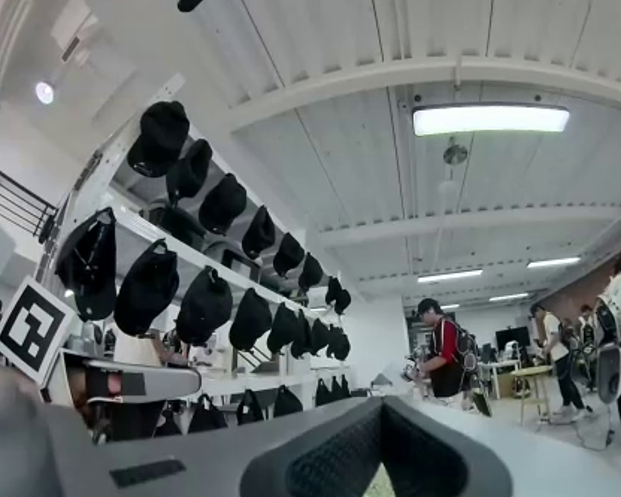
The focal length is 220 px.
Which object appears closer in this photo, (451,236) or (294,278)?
(294,278)

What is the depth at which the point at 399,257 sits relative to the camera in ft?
12.394

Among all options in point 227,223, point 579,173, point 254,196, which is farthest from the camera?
point 579,173

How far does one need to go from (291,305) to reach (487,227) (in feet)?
9.920

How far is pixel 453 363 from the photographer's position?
4.516 ft

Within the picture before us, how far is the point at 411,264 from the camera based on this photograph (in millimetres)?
4002

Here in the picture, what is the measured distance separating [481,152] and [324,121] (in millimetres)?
1482

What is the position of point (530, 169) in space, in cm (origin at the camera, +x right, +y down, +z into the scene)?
(224.4, -99.7, 165.7)

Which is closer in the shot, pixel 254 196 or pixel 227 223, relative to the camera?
pixel 227 223

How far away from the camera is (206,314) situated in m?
0.675

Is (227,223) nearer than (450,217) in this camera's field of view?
Yes

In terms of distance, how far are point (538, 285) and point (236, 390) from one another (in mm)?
5300

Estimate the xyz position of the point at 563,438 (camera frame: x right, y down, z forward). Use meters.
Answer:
(2.315, 1.810, 0.758)

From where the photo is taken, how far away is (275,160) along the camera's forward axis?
223.2cm

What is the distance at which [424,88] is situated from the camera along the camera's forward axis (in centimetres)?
139.3

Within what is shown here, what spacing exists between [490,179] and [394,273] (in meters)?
2.731

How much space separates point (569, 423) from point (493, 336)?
99.46 inches

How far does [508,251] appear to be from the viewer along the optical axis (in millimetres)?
3099

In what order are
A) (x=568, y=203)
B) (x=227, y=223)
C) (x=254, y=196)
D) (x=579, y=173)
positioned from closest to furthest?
(x=227, y=223)
(x=254, y=196)
(x=579, y=173)
(x=568, y=203)

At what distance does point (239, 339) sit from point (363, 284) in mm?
3827

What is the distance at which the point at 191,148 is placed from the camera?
739 mm

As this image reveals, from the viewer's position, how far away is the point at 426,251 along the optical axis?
11.433 ft

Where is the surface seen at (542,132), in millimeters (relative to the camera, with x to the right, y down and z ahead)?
(1964, -1217, 1283)
